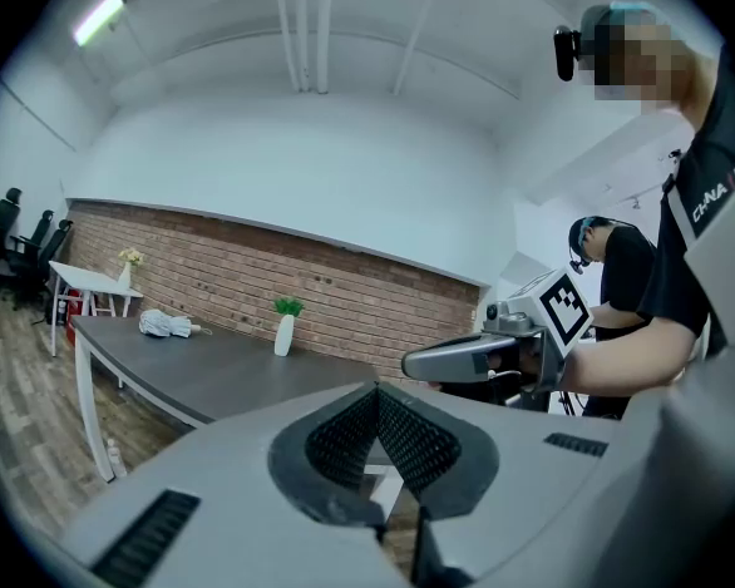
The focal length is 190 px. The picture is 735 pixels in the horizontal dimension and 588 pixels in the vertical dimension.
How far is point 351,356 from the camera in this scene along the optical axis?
1.125 m

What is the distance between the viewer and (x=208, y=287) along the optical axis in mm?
1050

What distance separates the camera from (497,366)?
0.143 m

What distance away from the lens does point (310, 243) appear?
3.828 ft

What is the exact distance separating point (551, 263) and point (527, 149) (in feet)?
3.018

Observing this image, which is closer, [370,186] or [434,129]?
[370,186]

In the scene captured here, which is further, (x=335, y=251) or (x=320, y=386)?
(x=335, y=251)

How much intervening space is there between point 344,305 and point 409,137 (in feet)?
4.519

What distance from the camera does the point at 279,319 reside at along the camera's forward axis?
43.09 inches

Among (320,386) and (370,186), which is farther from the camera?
(370,186)

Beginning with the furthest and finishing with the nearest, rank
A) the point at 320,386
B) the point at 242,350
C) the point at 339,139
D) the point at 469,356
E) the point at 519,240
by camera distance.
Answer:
the point at 339,139 → the point at 519,240 → the point at 242,350 → the point at 320,386 → the point at 469,356

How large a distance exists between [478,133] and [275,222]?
78.68 inches

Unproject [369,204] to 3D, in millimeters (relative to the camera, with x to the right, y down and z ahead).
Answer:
(8, -549, 1101)

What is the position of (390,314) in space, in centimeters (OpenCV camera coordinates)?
(14.6, 12.7, 118.5)

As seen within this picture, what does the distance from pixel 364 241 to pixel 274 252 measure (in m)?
0.580

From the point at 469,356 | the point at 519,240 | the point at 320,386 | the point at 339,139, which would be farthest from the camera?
the point at 339,139

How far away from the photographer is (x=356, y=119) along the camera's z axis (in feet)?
3.832

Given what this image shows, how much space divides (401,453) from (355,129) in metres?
1.701

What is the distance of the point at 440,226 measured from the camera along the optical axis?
1149 millimetres

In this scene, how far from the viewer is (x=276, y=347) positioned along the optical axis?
2.847 ft

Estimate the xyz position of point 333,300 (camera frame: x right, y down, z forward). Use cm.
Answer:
(-21.1, 3.8, 114.9)

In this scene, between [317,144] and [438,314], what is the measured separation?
144.8 cm

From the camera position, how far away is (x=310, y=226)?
1043mm
